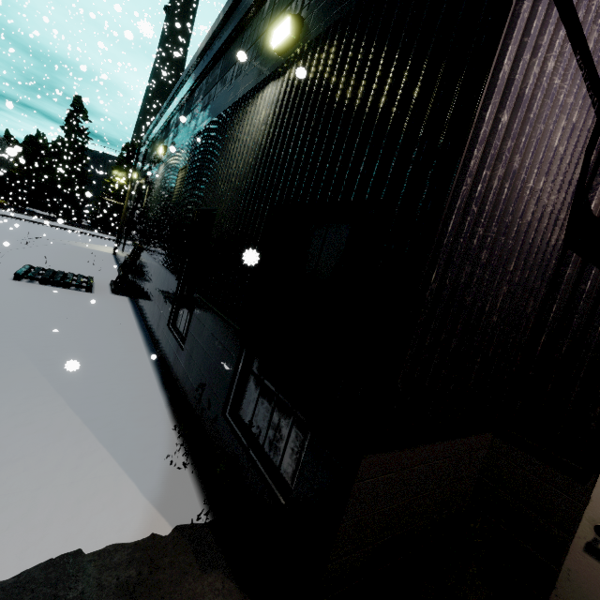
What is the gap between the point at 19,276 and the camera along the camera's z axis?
8.91 m

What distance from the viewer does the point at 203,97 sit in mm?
8266

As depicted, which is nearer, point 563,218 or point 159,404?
point 563,218

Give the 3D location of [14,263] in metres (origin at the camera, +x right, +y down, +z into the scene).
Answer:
(-10.30, -1.30, 10.83)

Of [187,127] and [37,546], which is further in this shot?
[187,127]

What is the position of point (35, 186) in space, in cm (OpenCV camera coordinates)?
(-3446, -1482, 3903)

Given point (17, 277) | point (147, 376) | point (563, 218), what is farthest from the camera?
point (17, 277)

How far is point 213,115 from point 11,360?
19.3 feet

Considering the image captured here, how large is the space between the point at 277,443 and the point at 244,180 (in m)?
3.51

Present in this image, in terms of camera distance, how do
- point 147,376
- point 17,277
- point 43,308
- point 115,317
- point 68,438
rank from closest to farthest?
point 68,438, point 147,376, point 43,308, point 115,317, point 17,277

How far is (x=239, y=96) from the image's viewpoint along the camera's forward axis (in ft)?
17.3

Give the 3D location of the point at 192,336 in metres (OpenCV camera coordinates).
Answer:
(-1.77, 0.59, 4.94)

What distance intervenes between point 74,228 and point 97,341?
39388 millimetres

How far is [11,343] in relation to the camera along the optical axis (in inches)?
205

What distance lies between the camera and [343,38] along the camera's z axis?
295 cm

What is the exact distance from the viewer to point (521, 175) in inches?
84.7

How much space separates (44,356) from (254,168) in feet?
15.6

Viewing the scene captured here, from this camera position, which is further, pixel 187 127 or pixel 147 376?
pixel 187 127

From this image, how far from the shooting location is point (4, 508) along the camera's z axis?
2510 mm

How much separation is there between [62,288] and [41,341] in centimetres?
492

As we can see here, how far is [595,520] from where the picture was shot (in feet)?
8.27

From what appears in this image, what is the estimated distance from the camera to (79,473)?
305 cm

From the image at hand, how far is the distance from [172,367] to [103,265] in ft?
44.4
